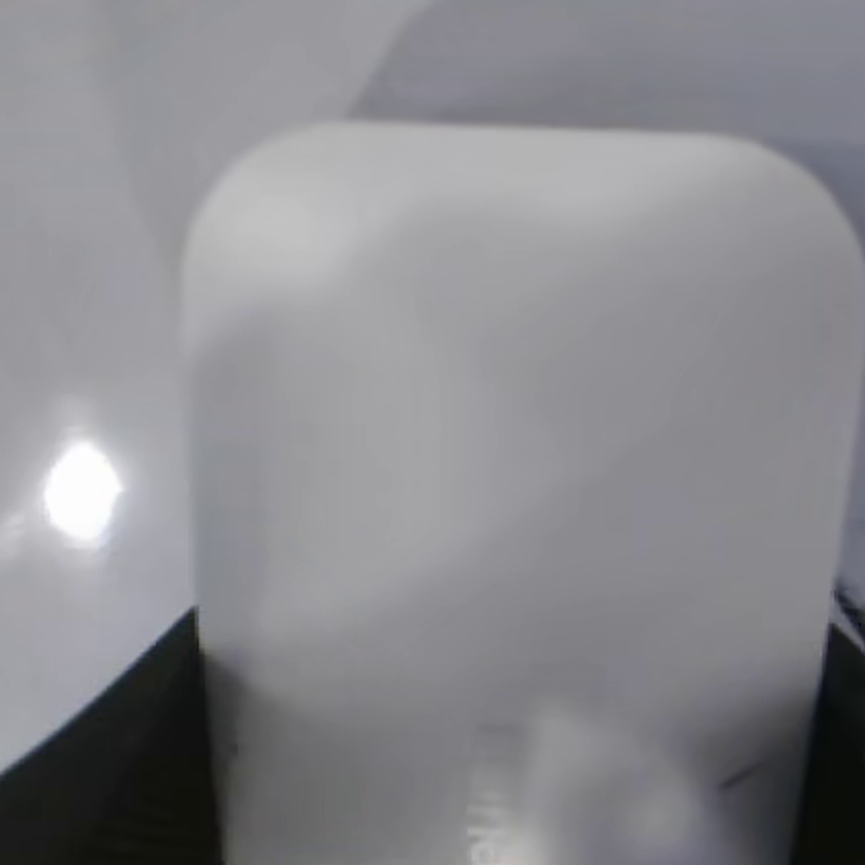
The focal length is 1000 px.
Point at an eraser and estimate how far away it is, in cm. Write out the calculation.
Location: (521, 451)
Edge pixels: (197, 553), (837, 553)
Size in the image = 837 - 197 = 640 px
True size: about 6.0 cm
Depth = focal length * true size / size in the image = 1000 * 6.0 / 640 = 9.4 cm
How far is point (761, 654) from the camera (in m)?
0.095
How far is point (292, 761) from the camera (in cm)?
10.0
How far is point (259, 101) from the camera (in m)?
0.114
